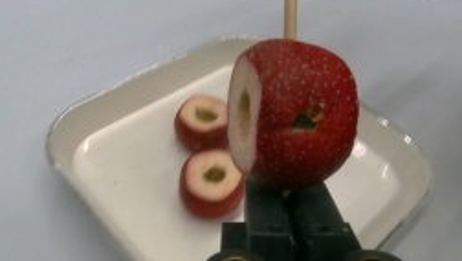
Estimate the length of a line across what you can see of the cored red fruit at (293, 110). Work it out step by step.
True size ≈ 3.1 cm
Opposite edges: (293, 41), (293, 186)
Size in pixels = 186 - 41 = 145 px
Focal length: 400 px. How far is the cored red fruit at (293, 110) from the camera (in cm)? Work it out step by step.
Depth = focal length · true size / size in pixels = 400 · 3.1 / 145 = 8.6 cm
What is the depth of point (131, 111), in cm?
21.9
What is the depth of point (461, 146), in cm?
24.1
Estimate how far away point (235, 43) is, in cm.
24.9
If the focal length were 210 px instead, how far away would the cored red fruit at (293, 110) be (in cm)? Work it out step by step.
Depth = focal length · true size / size in pixels = 210 · 3.1 / 145 = 4.5 cm
